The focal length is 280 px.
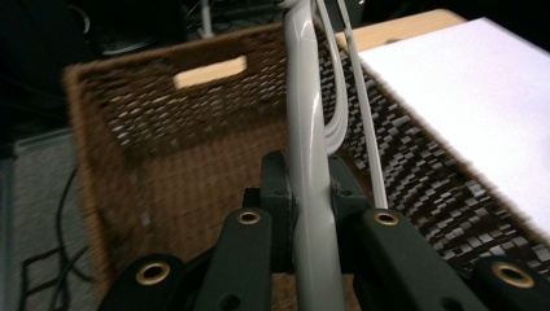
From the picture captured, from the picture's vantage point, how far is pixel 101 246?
0.152m

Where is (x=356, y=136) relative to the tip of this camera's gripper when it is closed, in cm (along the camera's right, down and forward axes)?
(8.1, -2.9, 20.2)

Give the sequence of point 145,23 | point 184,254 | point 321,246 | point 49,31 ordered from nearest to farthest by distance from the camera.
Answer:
1. point 321,246
2. point 184,254
3. point 49,31
4. point 145,23

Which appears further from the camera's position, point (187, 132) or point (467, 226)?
point (187, 132)

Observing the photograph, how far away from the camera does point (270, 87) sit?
343mm

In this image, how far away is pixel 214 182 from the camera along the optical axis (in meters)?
0.305

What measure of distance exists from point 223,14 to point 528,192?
192.8 centimetres

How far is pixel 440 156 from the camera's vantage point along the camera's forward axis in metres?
0.218

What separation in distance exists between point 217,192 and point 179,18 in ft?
3.319

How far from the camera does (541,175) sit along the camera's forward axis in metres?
0.382

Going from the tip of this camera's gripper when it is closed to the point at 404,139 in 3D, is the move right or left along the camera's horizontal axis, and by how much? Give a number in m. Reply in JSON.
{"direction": "right", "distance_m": 0.102}

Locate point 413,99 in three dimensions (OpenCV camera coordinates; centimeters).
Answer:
(22.7, -9.3, 46.1)

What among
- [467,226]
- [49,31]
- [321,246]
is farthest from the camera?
[49,31]

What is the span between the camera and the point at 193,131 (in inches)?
13.08

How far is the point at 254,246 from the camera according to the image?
0.209ft

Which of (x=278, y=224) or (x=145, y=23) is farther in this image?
(x=145, y=23)

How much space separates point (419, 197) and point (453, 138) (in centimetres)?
22.4

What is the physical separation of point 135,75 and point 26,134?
3.798 feet

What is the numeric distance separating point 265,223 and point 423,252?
3.7 centimetres

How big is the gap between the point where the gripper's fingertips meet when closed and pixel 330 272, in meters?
0.046

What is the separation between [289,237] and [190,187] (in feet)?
0.781

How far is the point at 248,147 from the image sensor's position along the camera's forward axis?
0.336m

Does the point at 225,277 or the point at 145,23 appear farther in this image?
the point at 145,23

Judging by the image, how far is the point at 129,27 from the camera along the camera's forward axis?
114.9cm

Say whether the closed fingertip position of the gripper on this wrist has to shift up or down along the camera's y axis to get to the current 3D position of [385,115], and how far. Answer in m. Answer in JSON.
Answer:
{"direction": "up", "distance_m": 0.043}

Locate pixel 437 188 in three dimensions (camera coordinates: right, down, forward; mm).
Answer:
(133, 27, 229)

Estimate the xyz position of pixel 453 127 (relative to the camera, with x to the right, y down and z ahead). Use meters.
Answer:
(0.272, -0.043, 0.427)
